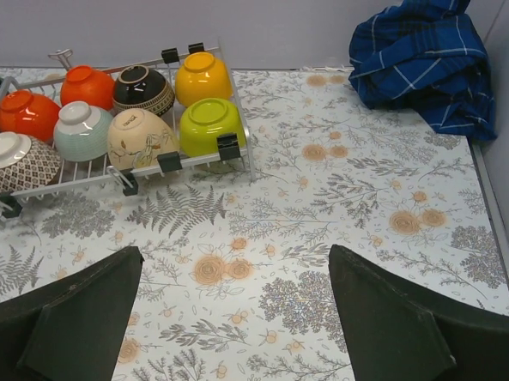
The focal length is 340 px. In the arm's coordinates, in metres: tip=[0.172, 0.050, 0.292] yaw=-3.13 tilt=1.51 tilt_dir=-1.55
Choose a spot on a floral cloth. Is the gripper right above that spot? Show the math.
Floral cloth: at (233, 330)
Going straight down, the gripper lands at: (264, 376)
Error right in the picture ≈ -0.035 m
Error up in the picture ≈ 0.051 m
Picture right, in the arm's axes = (cos(yaw), sin(yaw)) = (cos(-3.13), sin(-3.13)) = (-1.000, -0.012)
Picture up, in the arm's axes = (-sin(yaw), cos(yaw)) = (0.012, -1.000)
Move = error right × picture right + error up × picture up = -0.035 × (-1.000, -0.012) + 0.051 × (0.012, -1.000) = (0.036, -0.051) m
Target = tip + move = (0.172, 0.050) + (0.036, -0.051) = (0.208, -0.001) m
Distance to move = √(0.036² + (-0.051)²) = 0.062 m
Lined up (within 0.02 m)? 0.062 ≥ 0.02, so no
